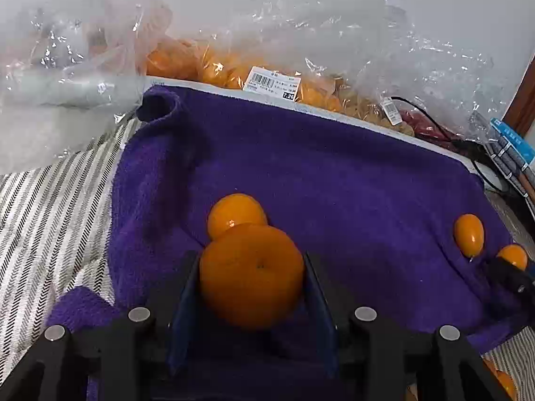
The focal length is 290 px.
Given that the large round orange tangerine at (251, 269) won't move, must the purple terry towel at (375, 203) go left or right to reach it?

left

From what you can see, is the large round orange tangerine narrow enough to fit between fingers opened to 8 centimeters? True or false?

true

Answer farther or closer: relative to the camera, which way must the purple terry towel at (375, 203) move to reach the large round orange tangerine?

closer

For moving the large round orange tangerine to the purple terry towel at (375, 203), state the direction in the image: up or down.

up

